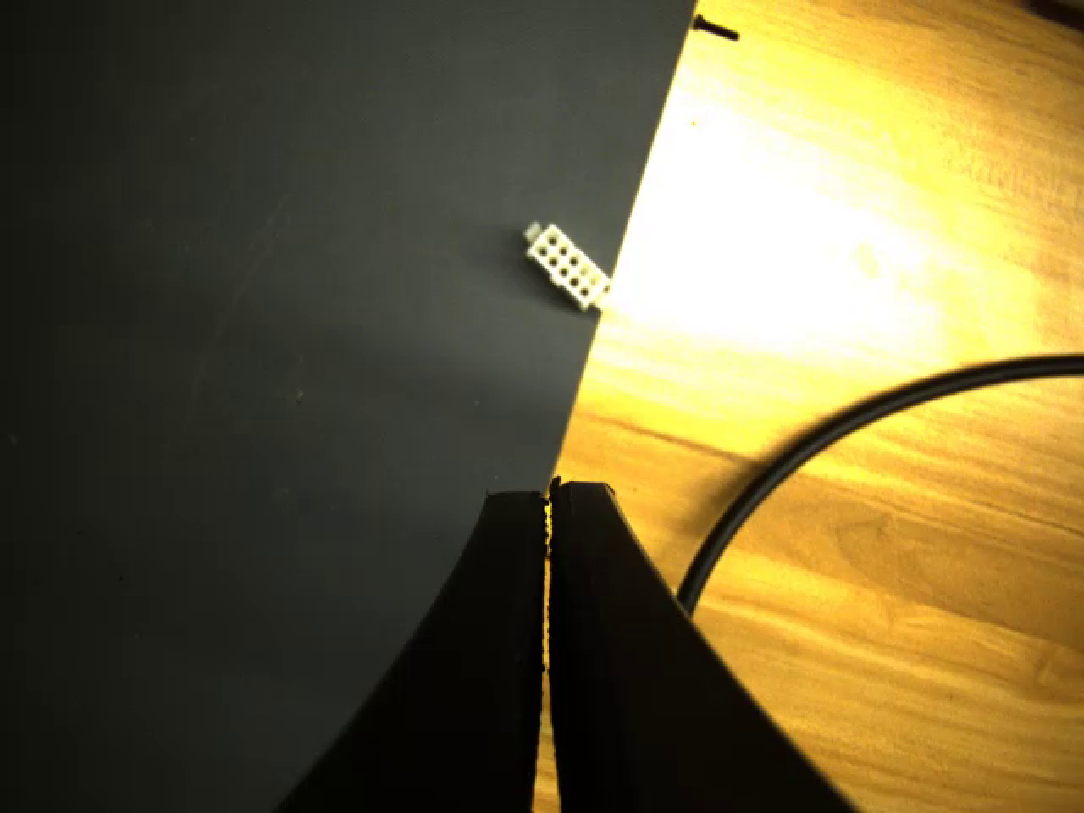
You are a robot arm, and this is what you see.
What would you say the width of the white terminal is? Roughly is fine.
approx. 1 cm

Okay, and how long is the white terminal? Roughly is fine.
approx. 3 cm

